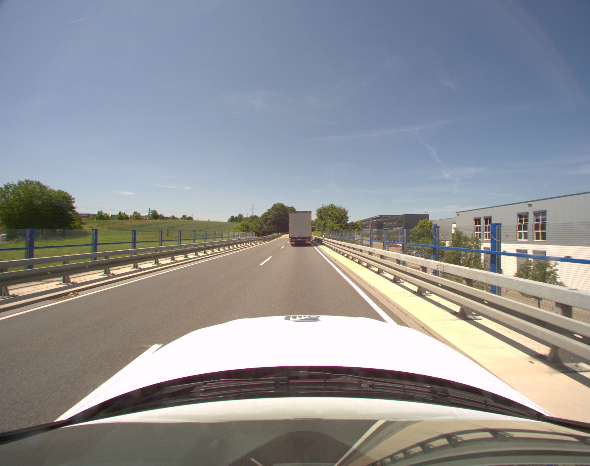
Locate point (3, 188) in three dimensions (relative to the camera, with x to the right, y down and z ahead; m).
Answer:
(-81.01, -11.55, 60.50)

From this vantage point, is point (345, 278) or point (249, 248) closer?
point (345, 278)

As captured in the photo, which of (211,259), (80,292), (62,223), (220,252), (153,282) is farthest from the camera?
(62,223)

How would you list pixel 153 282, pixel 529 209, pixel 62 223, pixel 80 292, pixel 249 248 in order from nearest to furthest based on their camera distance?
pixel 80 292 < pixel 153 282 < pixel 249 248 < pixel 529 209 < pixel 62 223

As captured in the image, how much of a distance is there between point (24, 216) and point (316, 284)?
94357mm

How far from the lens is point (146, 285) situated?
6.57m

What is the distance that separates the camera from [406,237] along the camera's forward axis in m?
8.50

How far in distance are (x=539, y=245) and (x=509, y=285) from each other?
5414cm

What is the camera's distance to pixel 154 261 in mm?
11233

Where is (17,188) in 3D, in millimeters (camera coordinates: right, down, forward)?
(-77720, -11880, 60954)

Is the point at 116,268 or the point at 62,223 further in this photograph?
the point at 62,223

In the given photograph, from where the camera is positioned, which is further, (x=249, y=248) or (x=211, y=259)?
(x=249, y=248)

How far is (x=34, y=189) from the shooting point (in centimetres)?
6233

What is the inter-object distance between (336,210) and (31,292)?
55.6 meters

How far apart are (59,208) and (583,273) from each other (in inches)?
4823

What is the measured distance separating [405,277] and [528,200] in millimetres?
54550

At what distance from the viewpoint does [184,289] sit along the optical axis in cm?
605

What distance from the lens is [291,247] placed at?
2388cm

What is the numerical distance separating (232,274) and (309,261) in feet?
16.3

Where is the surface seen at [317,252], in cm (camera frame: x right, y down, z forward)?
(143, 159, 1679)

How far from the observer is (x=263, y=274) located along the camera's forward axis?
8.14m

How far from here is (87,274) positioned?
303 inches

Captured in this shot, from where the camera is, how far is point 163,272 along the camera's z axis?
341 inches
